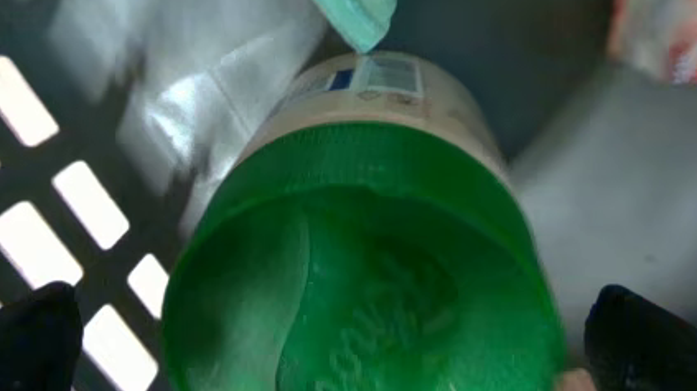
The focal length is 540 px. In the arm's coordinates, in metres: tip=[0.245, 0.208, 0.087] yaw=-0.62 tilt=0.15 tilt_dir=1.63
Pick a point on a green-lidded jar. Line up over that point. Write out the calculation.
Green-lidded jar: pixel (361, 302)
Going straight down, the gripper lands at: (324, 313)
Gap right in the image ≈ 0.007 m
Gap up in the image ≈ 0.010 m
Image right, in the arm's axes = (cos(yaw), sin(yaw)) = (cos(-0.62), sin(-0.62)) = (0.814, -0.581)
Image up, in the arm's axes = (-sin(yaw), cos(yaw)) = (0.581, 0.814)
Move = gap right × image right + gap up × image up = 0.007 × (0.814, -0.581) + 0.010 × (0.581, 0.814) = (0.012, 0.004) m
Goal = tip + move = (0.245, 0.208) + (0.012, 0.004) = (0.257, 0.212) m
Length of the move = √(0.012² + 0.004²) = 0.013 m
Lined up before moving (within 0.02 m)? 0.013 < 0.02, so yes
